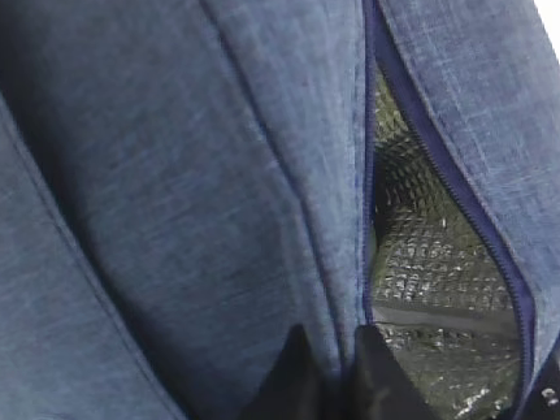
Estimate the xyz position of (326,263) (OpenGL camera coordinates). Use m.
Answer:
(0.007, -0.008, -0.098)

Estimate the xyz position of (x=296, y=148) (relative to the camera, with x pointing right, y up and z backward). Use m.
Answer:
(0.003, 0.009, -0.097)

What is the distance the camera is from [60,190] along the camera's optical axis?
125 millimetres

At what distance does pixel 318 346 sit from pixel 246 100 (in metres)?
0.041

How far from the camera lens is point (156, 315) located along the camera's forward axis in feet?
0.420

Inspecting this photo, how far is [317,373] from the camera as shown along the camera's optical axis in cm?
9.6

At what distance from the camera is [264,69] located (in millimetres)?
95

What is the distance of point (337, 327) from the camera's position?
10.0 centimetres

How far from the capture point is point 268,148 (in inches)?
3.81

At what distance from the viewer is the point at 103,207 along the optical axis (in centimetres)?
12.2

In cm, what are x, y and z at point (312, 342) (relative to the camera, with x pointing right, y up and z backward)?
(0.5, -2.2, -10.5)

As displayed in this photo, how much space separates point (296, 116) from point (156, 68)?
2.4cm

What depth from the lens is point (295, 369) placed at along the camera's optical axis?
97 mm

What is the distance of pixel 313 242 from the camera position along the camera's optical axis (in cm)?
9.8
